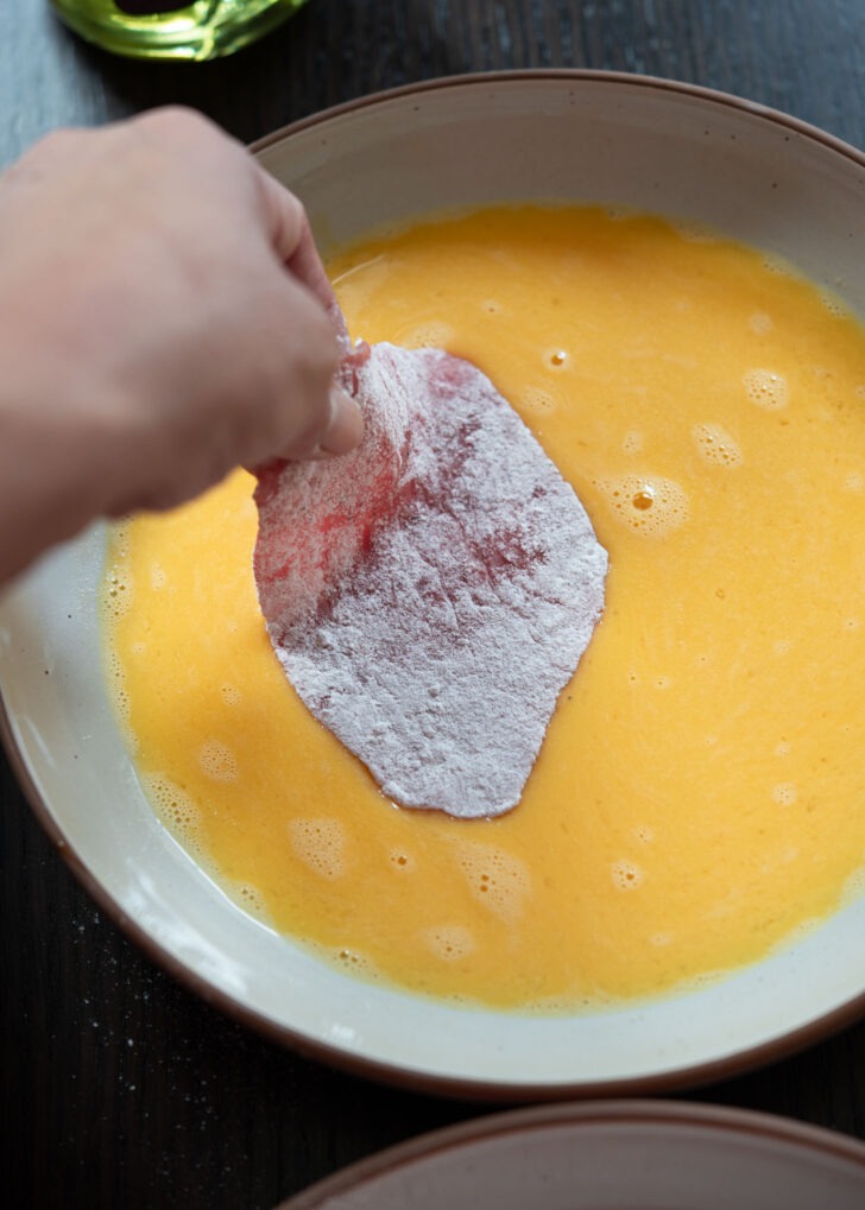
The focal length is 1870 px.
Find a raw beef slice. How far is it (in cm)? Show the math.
Position in the image: (429, 583)
Edges: (404, 352), (454, 812)
Span in pixels = sqrt((454 - 404)**2 + (812 - 352)**2) = 463 px
Real span ~ 12.0 cm
Depth = focal length * real span / span in pixels = 1870 * 12.0 / 463 = 48.5 cm
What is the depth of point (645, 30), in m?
0.541
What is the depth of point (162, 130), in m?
0.386
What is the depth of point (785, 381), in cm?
50.1
